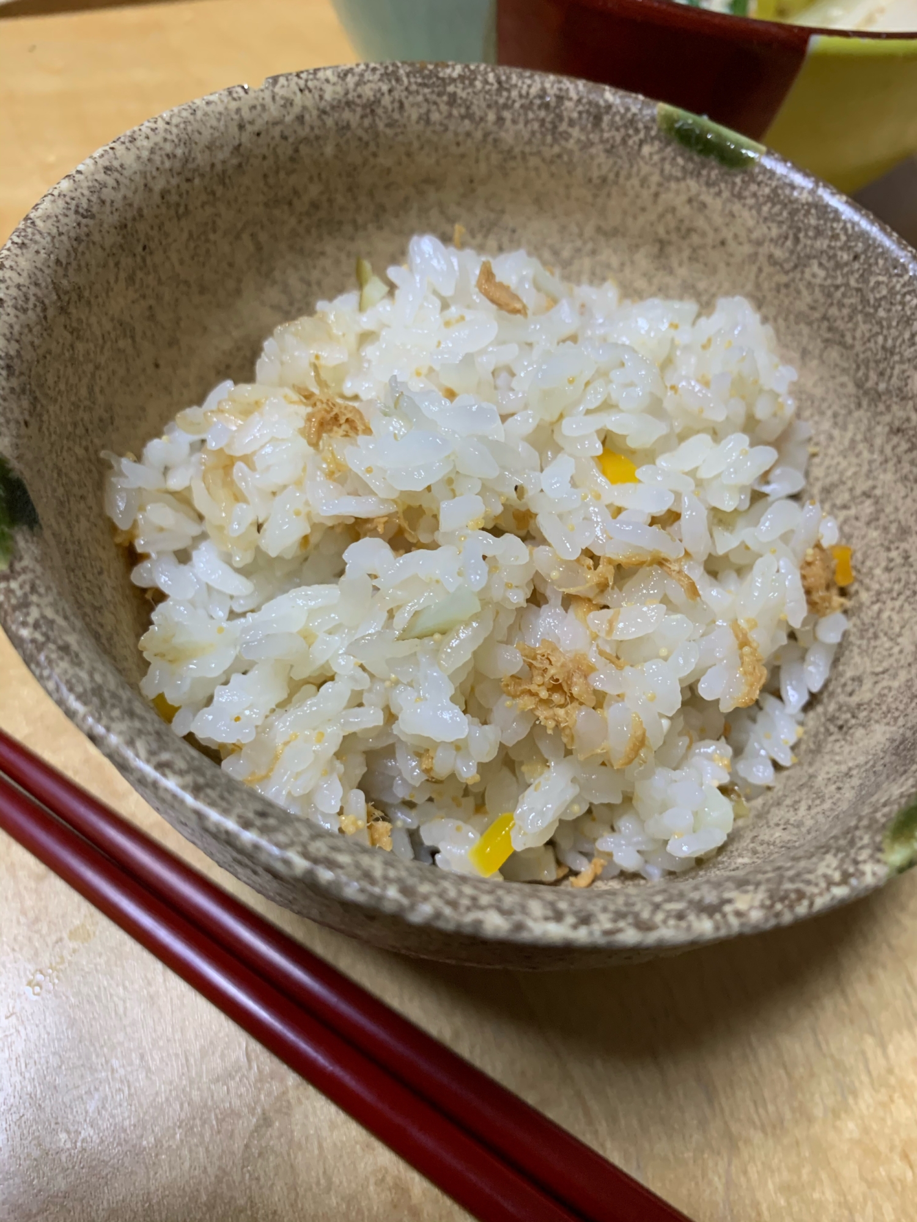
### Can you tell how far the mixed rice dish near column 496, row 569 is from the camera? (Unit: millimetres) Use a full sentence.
From the lens, the mixed rice dish near column 496, row 569 is about 128mm away.

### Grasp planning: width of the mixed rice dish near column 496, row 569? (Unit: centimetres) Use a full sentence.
Side to side, the width of the mixed rice dish near column 496, row 569 is about 9.0cm.

